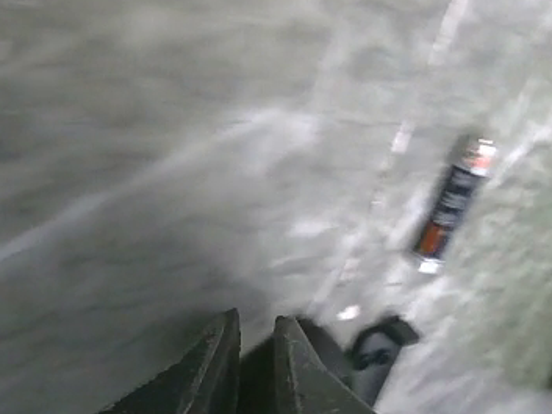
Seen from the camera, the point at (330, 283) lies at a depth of 0.173 meters.
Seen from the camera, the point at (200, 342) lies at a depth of 0.119 meters.
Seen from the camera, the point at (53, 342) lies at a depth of 0.122 meters.
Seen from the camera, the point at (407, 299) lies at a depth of 0.206 meters.
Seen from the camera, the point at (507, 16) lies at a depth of 0.170 meters.
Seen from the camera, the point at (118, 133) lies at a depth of 0.111 meters.
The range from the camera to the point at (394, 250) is 0.187 meters.
